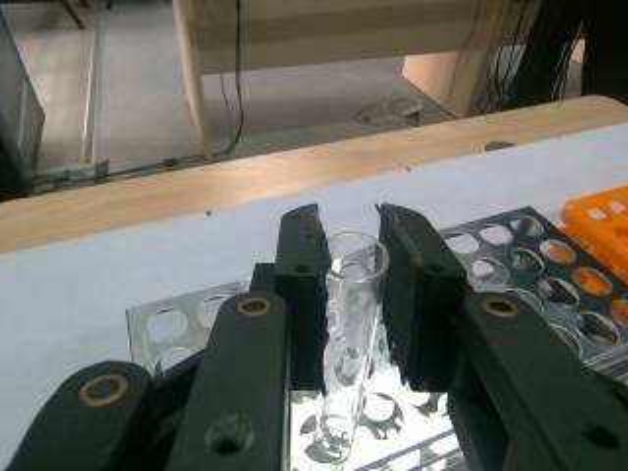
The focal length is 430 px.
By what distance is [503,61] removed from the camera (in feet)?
5.847

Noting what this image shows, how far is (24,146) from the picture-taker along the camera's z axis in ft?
4.695

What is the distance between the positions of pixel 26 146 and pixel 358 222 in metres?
1.528

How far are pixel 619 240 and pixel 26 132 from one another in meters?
1.749

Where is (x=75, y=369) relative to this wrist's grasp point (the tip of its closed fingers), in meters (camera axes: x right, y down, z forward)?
(-0.152, 0.079, 0.142)

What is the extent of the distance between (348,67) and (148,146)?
4.014ft

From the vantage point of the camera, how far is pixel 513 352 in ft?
0.207

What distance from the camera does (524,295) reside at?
21.6 cm

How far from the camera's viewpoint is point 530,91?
4.620 ft

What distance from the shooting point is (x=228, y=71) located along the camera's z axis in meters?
1.459

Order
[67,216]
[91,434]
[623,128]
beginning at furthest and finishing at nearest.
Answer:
[623,128], [67,216], [91,434]

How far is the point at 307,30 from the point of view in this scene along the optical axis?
145.9 cm

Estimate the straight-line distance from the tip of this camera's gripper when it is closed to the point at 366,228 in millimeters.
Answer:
249

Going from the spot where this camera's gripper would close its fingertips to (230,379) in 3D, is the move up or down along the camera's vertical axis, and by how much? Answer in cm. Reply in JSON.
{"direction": "down", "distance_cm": 1.8}

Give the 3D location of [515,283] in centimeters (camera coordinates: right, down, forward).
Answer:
(10.3, 2.4, 21.8)

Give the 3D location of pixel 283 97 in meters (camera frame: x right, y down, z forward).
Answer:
(-0.148, -0.672, 2.067)

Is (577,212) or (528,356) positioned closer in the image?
(528,356)

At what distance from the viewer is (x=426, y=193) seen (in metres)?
0.398

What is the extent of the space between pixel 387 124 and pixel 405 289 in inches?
74.58

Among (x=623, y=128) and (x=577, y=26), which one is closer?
(x=623, y=128)

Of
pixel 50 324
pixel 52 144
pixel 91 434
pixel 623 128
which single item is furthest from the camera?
pixel 52 144

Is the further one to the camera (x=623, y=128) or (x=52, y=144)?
(x=52, y=144)

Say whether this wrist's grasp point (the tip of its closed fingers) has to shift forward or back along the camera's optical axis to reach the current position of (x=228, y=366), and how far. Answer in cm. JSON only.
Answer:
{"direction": "back", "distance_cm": 5.1}

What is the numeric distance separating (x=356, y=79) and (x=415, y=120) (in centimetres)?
50.7

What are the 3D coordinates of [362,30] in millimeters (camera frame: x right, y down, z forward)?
(172, -737, 1529)

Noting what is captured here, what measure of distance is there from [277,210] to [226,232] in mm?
50

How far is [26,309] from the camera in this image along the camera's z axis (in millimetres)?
285
